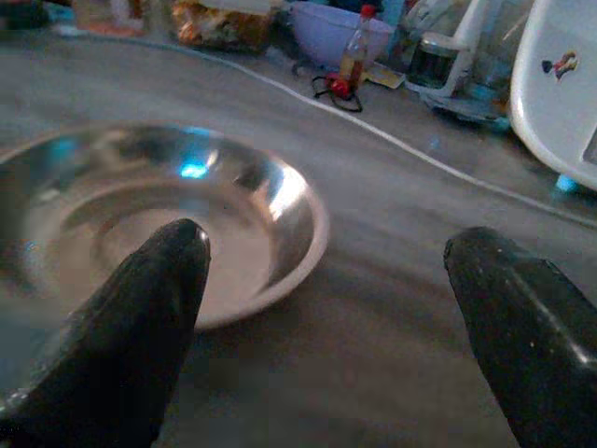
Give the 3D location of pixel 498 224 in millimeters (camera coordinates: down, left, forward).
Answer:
(3, -137, 256)

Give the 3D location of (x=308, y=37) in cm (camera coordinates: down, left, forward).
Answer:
(-23.6, -1.3, 48.6)

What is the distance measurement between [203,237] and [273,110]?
267 millimetres

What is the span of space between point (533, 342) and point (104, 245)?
0.545 ft

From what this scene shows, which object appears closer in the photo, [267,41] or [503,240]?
[503,240]

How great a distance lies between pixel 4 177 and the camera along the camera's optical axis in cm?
16.9

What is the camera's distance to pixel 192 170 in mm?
215

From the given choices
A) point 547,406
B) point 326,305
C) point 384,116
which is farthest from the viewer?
point 384,116

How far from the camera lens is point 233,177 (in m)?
0.213

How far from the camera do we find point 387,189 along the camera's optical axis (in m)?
0.266

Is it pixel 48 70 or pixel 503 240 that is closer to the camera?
pixel 503 240

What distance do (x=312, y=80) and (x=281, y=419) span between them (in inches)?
15.58

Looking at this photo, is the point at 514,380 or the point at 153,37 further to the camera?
the point at 153,37

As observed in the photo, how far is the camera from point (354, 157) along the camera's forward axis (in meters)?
0.299

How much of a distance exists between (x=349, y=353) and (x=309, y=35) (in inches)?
17.60

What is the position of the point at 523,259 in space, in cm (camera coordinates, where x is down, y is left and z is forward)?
(0.8, -4.4, 7.4)

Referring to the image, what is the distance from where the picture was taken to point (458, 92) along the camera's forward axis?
0.534 metres

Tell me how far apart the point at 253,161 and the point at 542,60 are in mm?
280

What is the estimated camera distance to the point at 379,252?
0.650ft

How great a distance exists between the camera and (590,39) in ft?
1.022

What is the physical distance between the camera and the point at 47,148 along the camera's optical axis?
18.6cm

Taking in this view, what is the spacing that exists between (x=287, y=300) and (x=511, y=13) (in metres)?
0.542

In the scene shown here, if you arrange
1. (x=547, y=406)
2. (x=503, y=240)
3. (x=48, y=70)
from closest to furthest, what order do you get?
(x=547, y=406) → (x=503, y=240) → (x=48, y=70)
